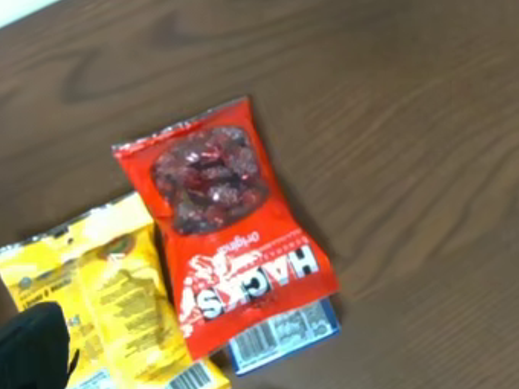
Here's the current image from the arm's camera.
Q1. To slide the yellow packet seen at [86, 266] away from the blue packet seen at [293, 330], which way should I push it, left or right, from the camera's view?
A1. left

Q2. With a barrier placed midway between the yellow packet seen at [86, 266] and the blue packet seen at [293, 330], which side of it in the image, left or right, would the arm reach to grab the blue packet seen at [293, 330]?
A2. right

